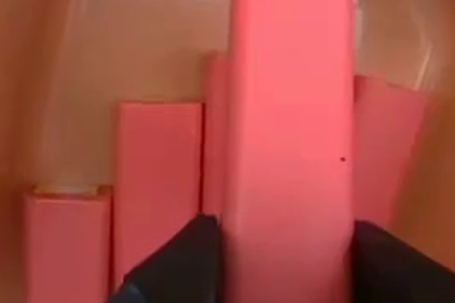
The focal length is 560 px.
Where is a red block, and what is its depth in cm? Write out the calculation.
Position in the image: (69, 238)
Endpoints: (26, 270), (108, 270)
Apparent size = 108 - 26 = 82 px
Real size ≈ 2.1 cm
Depth = focal length × real size / apparent size = 560 × 2.1 / 82 = 14.3 cm
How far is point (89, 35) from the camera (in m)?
0.157
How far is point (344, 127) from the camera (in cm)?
10.5
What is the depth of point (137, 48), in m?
0.160
